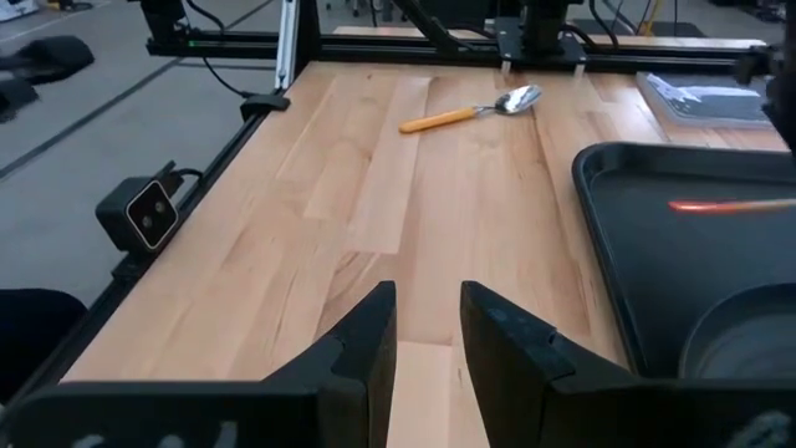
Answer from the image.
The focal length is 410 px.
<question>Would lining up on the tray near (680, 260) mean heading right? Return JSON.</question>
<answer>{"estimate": true}</answer>
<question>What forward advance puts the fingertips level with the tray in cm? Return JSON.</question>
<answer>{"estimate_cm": 19.5}</answer>
